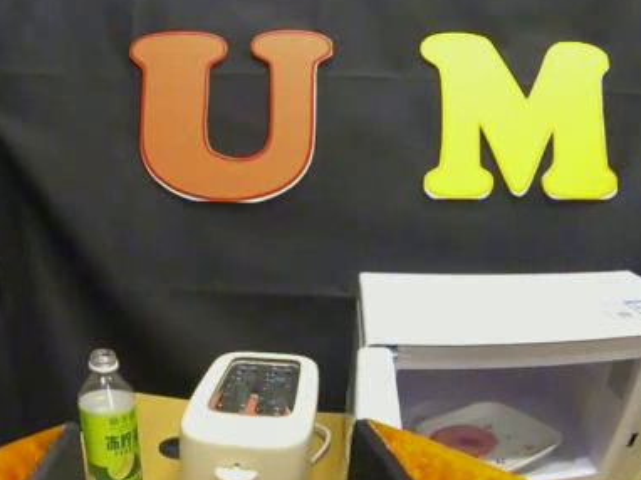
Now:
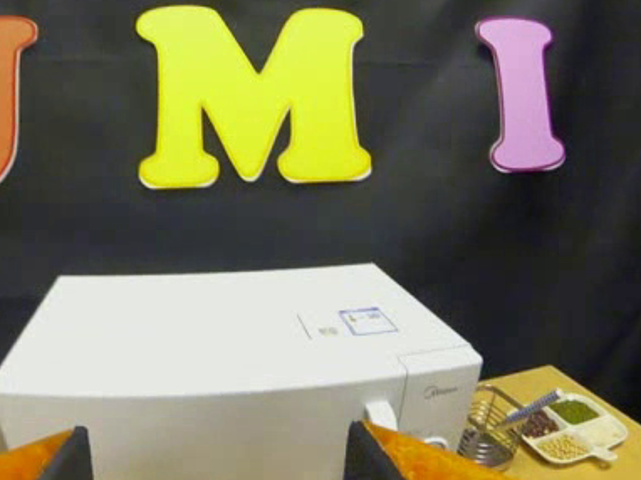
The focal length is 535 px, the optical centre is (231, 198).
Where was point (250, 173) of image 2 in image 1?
[519, 189]
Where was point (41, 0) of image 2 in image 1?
[330, 19]
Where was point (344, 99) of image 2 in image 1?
[597, 125]
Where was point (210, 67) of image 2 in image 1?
[486, 91]
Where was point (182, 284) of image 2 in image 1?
[484, 281]
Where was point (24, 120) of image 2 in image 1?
[320, 128]
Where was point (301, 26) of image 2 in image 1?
[559, 56]
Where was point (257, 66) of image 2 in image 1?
[525, 91]
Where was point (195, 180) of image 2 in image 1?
[473, 192]
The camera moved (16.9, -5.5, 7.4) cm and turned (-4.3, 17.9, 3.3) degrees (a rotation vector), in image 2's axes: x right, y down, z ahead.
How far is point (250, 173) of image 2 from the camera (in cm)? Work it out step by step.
Match in image 1: (519, 189)
Lens distortion: too large to triangulate
Estimated depth ~ 77.4 cm
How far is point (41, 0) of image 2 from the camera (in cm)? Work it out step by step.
Match in image 1: (330, 19)
Lens distortion: too large to triangulate
Estimated depth ~ 68.7 cm
